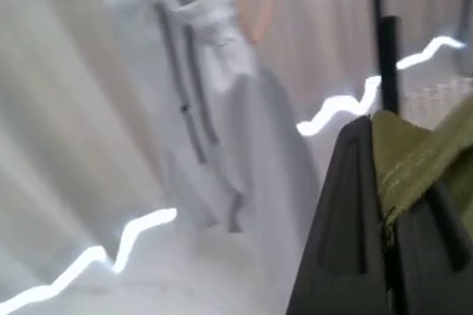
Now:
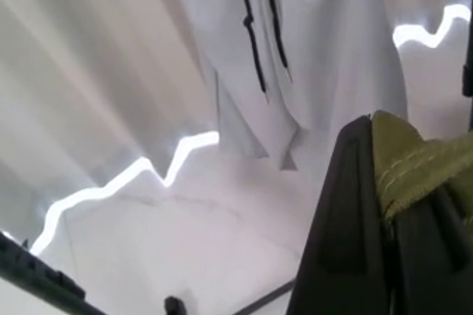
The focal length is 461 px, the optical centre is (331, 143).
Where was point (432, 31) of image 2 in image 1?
[359, 100]
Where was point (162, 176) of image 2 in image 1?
[112, 263]
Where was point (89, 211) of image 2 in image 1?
[35, 311]
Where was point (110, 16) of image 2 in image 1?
[56, 112]
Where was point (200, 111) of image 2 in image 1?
[145, 194]
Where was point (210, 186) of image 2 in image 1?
[161, 266]
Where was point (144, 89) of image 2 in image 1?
[90, 178]
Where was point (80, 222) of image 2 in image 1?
out of view
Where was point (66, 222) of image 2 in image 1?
out of view
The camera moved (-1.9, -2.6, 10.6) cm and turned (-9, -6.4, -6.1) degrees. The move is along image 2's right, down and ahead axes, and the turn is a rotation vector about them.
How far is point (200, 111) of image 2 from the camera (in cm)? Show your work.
Match in image 1: (145, 194)
Lens distortion: small
Corrected for the turn = (145, 194) rotated by (9, 6.4, 6.1) degrees = (202, 104)
Parallax in y = 104 - 111 = -7 px, too small to triangulate
Estimated depth: about 133.1 cm
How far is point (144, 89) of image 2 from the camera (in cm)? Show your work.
Match in image 1: (90, 178)
Lens distortion: small
Corrected for the turn = (90, 178) rotated by (9, 6.4, 6.1) degrees = (153, 84)
Parallax in x = 153 - 144 = 9 px, too small to triangulate
Estimated depth: about 119.3 cm
